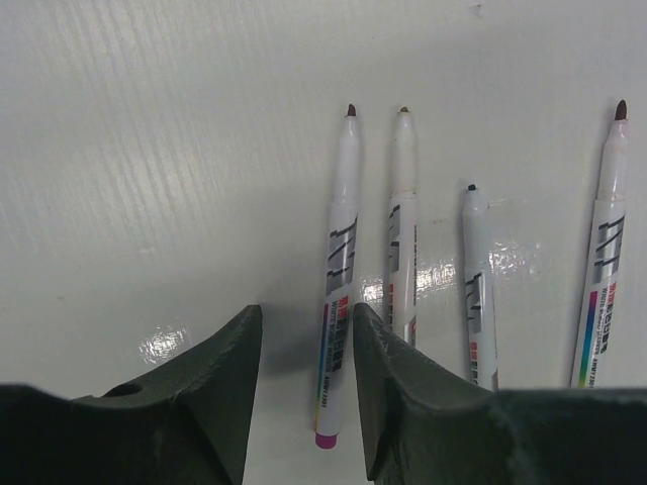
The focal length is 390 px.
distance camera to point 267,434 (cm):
16.3
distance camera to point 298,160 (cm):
13.7
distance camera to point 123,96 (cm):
12.7
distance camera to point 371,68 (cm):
13.2
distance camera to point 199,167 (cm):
13.5
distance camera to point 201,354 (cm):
9.4
